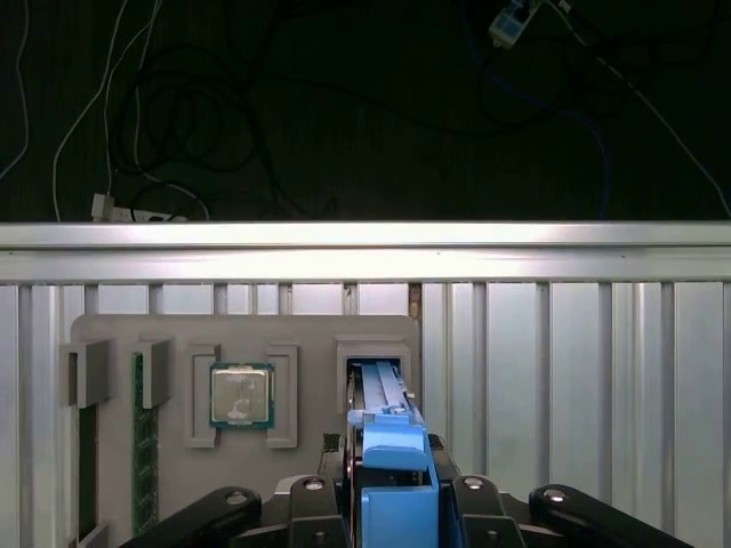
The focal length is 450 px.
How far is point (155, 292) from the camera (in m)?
0.275
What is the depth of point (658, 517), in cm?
28.2
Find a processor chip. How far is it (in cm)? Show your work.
Position in the image: (242, 402)
Edges: (242, 364), (242, 427)
Apparent size = 427 − 364 = 63 px
Real size ≈ 3.6 cm
Depth = focal length × real size / apparent size = 450 × 3.6 / 63 = 25.7 cm
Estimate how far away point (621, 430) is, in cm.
28.1
